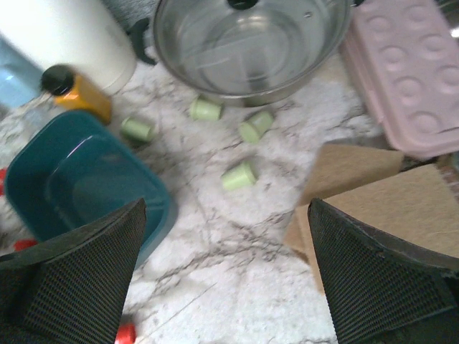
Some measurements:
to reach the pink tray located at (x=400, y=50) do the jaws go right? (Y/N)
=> Y
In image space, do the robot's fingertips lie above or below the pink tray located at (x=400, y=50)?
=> below
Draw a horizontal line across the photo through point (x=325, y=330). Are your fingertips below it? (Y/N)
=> N
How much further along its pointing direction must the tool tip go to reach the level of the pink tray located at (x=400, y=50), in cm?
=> 25.4 centimetres
